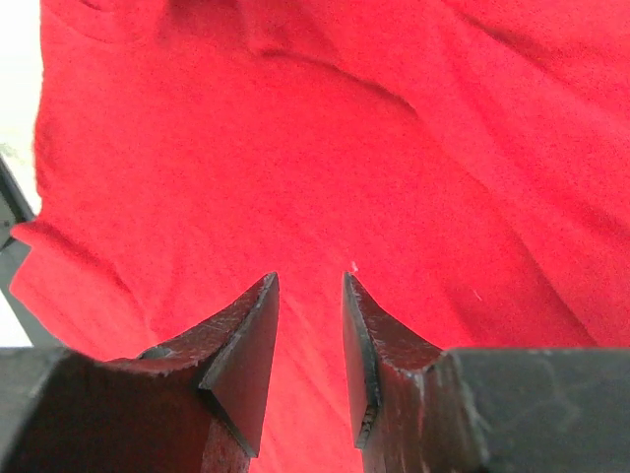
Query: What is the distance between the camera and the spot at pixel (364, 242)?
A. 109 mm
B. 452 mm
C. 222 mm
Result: C
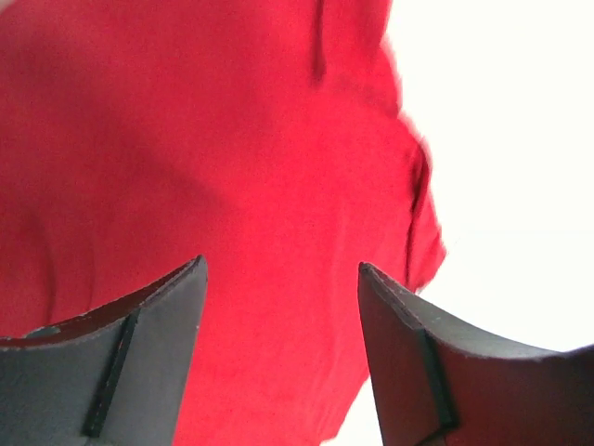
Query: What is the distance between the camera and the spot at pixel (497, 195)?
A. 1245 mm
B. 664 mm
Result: B
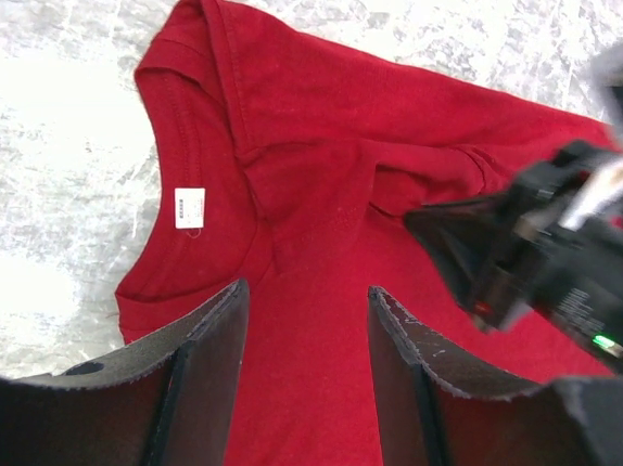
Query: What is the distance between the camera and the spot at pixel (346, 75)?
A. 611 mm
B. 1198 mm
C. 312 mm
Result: C
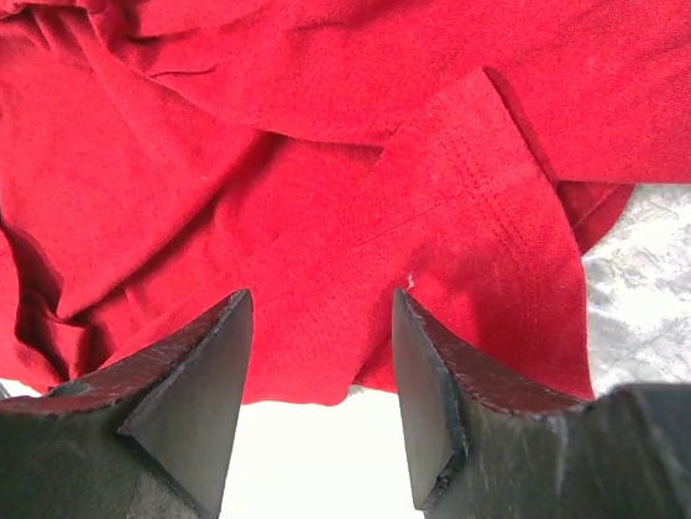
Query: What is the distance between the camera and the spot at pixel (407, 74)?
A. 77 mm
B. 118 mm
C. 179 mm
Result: C
